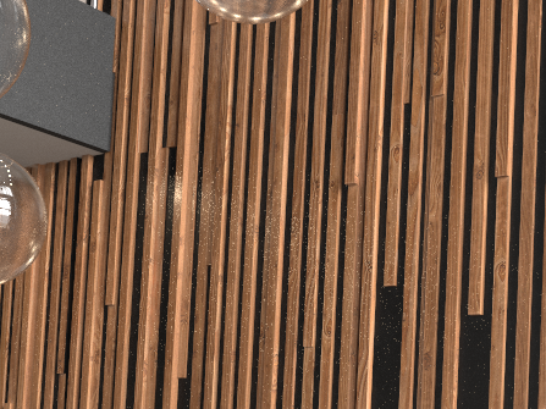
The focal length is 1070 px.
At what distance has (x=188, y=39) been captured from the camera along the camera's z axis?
182 inches

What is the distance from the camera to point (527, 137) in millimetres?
3600

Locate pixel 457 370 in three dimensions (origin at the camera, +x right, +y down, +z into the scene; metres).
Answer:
(0.62, 0.56, 3.57)

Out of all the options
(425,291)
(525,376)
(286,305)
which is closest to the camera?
(525,376)

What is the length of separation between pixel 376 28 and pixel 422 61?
24 centimetres

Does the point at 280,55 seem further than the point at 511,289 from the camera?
Yes

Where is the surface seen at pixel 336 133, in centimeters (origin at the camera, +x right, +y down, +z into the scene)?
(24, -26, 408)

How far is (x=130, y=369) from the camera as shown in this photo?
4.50 m

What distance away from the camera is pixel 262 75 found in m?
4.35

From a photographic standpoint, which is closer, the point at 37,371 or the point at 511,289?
the point at 511,289

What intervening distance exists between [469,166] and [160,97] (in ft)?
5.02

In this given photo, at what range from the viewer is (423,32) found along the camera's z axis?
12.9 feet

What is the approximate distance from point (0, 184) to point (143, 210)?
287 cm

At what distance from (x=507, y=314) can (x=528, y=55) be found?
86 centimetres

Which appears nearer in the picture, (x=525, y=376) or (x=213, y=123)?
(x=525, y=376)

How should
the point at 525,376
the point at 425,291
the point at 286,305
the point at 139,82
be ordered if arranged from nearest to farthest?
1. the point at 525,376
2. the point at 425,291
3. the point at 286,305
4. the point at 139,82

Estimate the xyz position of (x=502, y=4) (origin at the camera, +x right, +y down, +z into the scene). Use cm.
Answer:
(77, -65, 375)

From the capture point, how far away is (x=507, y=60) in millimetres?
3686

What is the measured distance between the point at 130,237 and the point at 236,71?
2.71ft

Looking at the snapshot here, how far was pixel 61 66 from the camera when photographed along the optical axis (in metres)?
4.66

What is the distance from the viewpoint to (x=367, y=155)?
3.99 meters

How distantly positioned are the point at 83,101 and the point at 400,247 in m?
1.67

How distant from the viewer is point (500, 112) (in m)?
3.66
